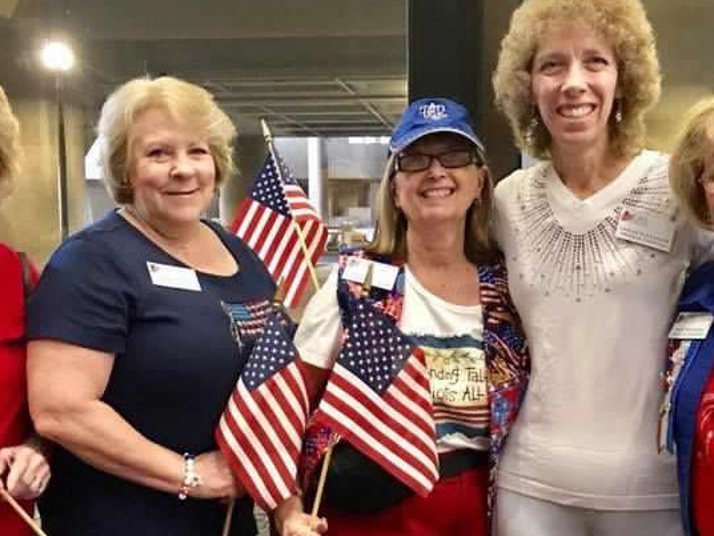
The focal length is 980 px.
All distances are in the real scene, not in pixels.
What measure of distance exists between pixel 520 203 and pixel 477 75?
527 mm

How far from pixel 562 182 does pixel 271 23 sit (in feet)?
3.72

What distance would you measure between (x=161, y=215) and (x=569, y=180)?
78 cm

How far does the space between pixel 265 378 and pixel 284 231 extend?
675 millimetres

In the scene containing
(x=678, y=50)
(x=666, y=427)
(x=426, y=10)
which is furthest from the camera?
(x=678, y=50)

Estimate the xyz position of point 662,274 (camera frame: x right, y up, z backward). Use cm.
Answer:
(56, -1, -178)

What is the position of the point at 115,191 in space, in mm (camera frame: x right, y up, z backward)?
(-446, 140, -1845)

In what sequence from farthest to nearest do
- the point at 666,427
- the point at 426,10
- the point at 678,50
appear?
the point at 678,50 > the point at 426,10 > the point at 666,427

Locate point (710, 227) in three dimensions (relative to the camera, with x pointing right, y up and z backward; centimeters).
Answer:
(61, 7, -168)

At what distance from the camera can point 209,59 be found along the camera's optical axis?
8.99 ft

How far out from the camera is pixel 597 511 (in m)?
1.77

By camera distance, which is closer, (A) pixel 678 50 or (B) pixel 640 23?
(B) pixel 640 23

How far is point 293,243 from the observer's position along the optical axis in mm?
2307

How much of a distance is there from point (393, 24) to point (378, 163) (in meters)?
0.34

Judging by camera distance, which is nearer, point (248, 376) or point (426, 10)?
point (248, 376)

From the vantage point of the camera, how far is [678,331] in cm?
166

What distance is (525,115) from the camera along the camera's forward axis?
201cm

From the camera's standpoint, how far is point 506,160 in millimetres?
2511

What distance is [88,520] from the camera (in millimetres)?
1704

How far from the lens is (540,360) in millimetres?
1841

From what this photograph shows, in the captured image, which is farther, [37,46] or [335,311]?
[37,46]

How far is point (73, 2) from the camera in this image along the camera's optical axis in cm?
272

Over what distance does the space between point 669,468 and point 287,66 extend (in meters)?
1.54
